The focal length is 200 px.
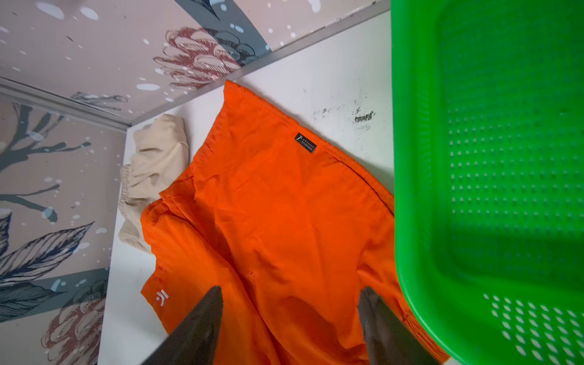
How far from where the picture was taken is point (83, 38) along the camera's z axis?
0.41 m

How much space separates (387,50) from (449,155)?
0.524ft

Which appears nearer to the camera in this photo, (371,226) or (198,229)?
(371,226)

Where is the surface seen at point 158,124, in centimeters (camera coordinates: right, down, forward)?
(-30.4, -11.8, 47.0)

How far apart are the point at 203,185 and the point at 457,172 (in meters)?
0.42

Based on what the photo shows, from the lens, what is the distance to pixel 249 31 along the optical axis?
0.39 metres

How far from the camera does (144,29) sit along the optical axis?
390 mm

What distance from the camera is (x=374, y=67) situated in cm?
28.8

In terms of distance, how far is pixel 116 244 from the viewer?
0.63 metres

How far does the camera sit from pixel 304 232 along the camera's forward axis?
1.009 ft

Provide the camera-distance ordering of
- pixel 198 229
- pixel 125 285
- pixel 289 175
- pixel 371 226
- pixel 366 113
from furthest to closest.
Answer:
pixel 125 285, pixel 198 229, pixel 289 175, pixel 366 113, pixel 371 226

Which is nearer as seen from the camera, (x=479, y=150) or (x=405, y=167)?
(x=405, y=167)

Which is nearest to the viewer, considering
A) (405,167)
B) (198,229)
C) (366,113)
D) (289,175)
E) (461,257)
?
(405,167)

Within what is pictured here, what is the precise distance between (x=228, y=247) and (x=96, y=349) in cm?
67.6

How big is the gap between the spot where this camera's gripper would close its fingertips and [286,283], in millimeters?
240

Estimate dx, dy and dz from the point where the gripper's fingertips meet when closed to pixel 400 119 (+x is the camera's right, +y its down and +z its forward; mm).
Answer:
(93, -98, 78)

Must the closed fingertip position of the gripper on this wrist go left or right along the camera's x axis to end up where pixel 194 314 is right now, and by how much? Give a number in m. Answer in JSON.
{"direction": "left", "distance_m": 0.034}

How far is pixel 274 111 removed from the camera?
360 mm

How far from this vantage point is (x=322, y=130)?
319mm

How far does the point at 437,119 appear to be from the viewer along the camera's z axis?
22.6 cm

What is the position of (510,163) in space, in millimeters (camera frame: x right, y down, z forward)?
(211, -15, 197)

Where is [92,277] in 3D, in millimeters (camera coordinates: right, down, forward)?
(-627, 290, 647)

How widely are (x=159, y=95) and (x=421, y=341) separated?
73.7 centimetres

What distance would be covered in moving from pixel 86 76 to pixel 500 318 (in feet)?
2.74

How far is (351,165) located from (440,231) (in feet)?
0.40

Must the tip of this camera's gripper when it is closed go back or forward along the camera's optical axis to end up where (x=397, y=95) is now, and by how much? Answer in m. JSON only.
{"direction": "forward", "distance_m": 0.081}

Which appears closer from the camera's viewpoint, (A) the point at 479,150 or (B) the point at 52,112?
(A) the point at 479,150
